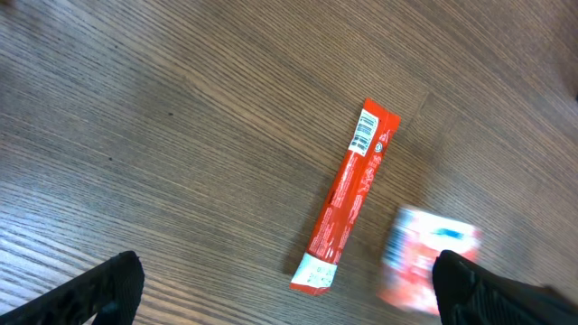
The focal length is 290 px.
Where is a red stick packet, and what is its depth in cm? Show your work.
Position in the image: (377, 123)
Opposite edges: (308, 293), (383, 109)
Size in pixels = sqrt((383 - 308)^2 + (293 - 109)^2) = 199 px
Actual size: about 15.3 cm
Distance from the camera = focal length * actual size / size in pixels = 290 * 15.3 / 199 = 22.3 cm
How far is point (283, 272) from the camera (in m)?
0.227
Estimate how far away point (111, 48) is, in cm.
17.3
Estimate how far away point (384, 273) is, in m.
0.255
